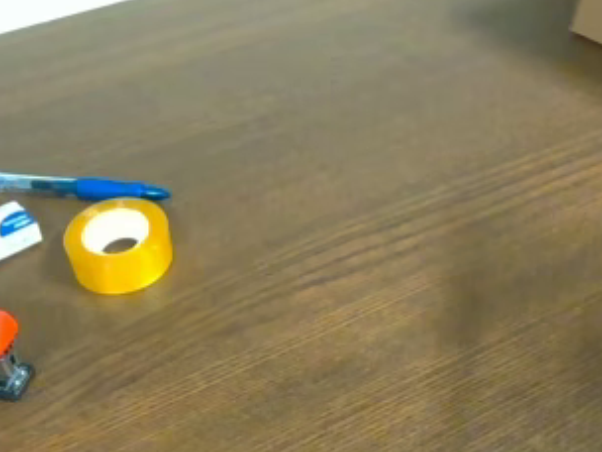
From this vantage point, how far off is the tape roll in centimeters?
32.8 centimetres.
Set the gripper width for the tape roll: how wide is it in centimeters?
5.1 centimetres.
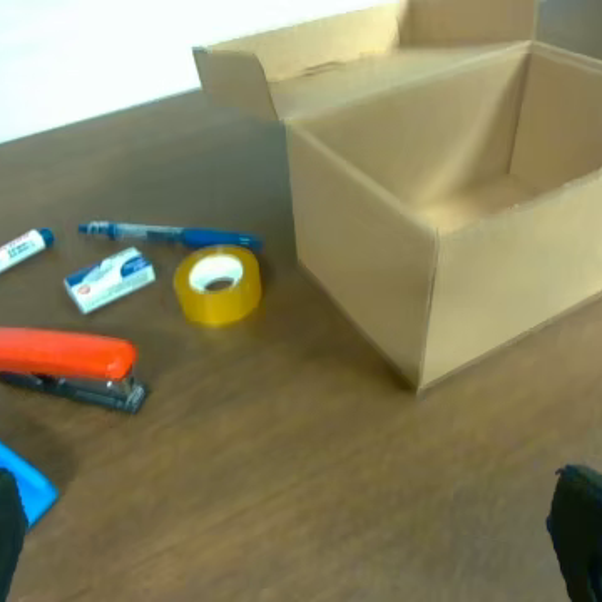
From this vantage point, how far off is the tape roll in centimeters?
34.1 centimetres.
